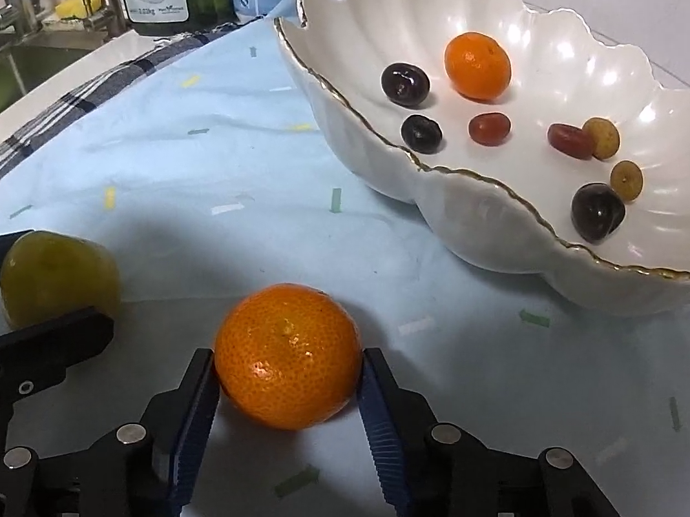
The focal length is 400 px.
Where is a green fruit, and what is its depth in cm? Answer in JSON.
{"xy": [53, 273], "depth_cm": 11.4}
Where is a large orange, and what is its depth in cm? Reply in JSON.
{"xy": [287, 349], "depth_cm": 10.4}
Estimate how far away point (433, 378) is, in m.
0.128
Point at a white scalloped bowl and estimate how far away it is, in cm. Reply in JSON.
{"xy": [495, 206], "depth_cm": 8.9}
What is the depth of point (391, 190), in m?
0.139
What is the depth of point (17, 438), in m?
0.114
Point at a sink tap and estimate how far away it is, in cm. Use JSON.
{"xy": [17, 11], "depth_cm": 45.2}
